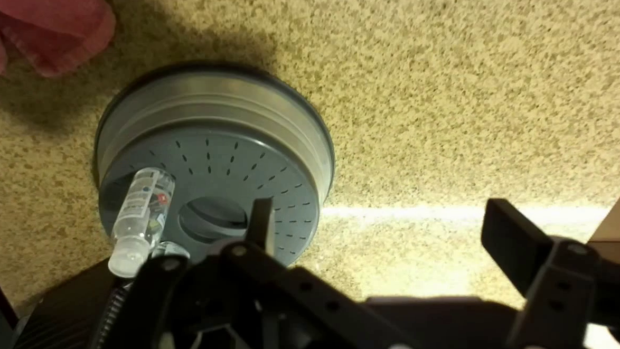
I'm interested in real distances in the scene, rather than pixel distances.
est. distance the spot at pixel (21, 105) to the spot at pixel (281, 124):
25.5 cm
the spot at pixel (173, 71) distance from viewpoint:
36.4 cm
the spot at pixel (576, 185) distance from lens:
51.7 cm
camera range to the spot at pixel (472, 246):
57.0 cm
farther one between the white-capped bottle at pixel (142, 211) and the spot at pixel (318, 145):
The spot at pixel (318, 145)
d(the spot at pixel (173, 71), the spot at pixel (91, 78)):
8.0 cm
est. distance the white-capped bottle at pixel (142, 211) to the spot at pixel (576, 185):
53.1 cm
